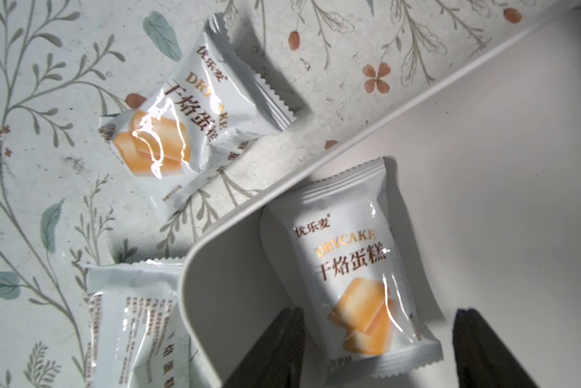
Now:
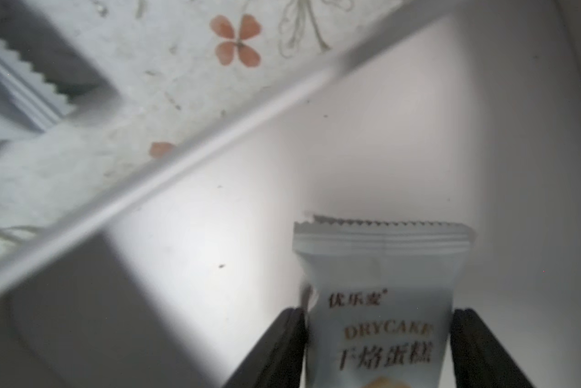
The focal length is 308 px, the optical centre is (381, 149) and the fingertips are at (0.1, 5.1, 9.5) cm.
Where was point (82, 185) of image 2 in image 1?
[287, 166]
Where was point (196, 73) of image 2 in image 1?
[353, 99]
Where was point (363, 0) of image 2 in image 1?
[453, 47]
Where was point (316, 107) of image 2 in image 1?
[441, 106]
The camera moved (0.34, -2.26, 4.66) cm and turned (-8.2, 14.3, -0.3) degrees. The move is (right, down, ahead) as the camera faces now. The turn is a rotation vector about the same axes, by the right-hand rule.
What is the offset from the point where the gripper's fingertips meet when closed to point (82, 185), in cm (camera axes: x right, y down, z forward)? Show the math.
Same point in image 1: (287, 166)
Lens distortion: small
Without the rotation = (287, 166) rotated by (8.2, -14.3, 0.3) degrees = (193, 120)
Shift in x = 193 - 82 = 111 px
Pixels from centre = 193 - 381 = -188 px
Depth = (focal length * move right - pixels from centre * move ahead) / shift = (308 * 0.34 - (-188) * 4.66) / 111 = (104.72 - (-876.08)) / 111 = 980.8 / 111 = 8.8 cm
Right of the camera = (x - centre x) * depth / focal length = (82 - 381) * 8.8 / 308 = -8.5 cm
Down from the camera = (y - centre y) * depth / focal length = (185 - 149) * 8.8 / 308 = 1.0 cm
Offset = (right, down, depth) - fingertips = (-8.5, 1.0, 8.8) - (0.1, 5.1, 9.5) = (-8.6, -4.1, -0.7) cm
If I closed now, would that point be between the fingertips? no
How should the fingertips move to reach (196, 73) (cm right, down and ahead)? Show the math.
Same point in image 1: (353, 99)
Lens distortion: small
Without the rotation = (353, 99) rotated by (8.2, -14.3, 0.3) degrees = (270, 47)
Shift in x = 270 - 196 = 74 px
Pixels from centre = 270 - 381 = -111 px
Depth = (focal length * move right - pixels from centre * move ahead) / shift = (308 * 0.34 - (-111) * 4.66) / 74 = (104.72 - (-517.26)) / 74 = 621.98 / 74 = 8.4 cm
Right of the camera ~ -5.1 cm
Down from the camera ~ -1.9 cm
Offset = (right, down, depth) - fingertips = (-5.1, -1.9, 8.4) - (0.1, 5.1, 9.5) = (-5.2, -7.0, -1.1) cm
If I closed now, would that point be between the fingertips? no
